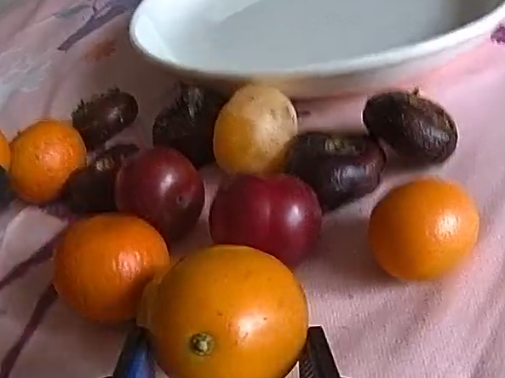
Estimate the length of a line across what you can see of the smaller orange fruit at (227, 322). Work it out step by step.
Physical span ≈ 3.4 cm
Opposite edges: (158, 360), (300, 284)
Span in the image = √((300 − 158)² + (360 − 284)²) = 161 px
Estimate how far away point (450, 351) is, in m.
0.154
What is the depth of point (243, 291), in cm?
10.5
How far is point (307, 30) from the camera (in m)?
0.328
